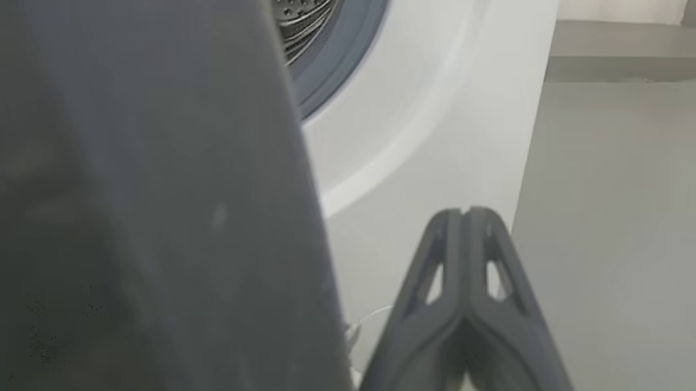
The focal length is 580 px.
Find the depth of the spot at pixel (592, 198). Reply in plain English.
The spot at pixel (592, 198) sits about 35.9 inches away.
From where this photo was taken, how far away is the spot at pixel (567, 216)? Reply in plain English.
It's roughly 34.2 inches from the lens.
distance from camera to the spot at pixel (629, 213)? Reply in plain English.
Roughly 34.4 inches.
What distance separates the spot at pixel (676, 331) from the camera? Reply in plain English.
I'd estimate 27.0 inches.
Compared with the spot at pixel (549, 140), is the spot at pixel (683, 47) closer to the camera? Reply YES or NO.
NO
